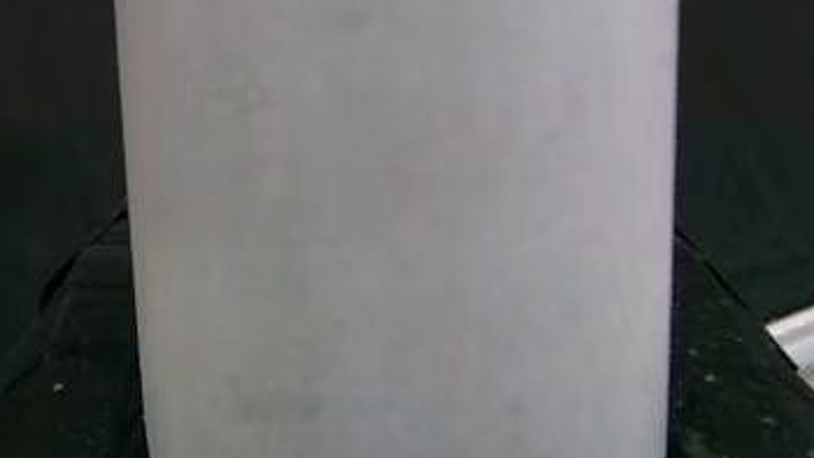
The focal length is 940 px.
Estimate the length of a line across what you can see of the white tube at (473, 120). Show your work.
True size ≈ 3.4 cm
Endpoints: (126, 120), (670, 120)
Size in pixels = 670 - 126 = 544 px
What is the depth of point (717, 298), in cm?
7.4
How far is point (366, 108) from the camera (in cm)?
5.3
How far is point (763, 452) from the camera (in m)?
0.061
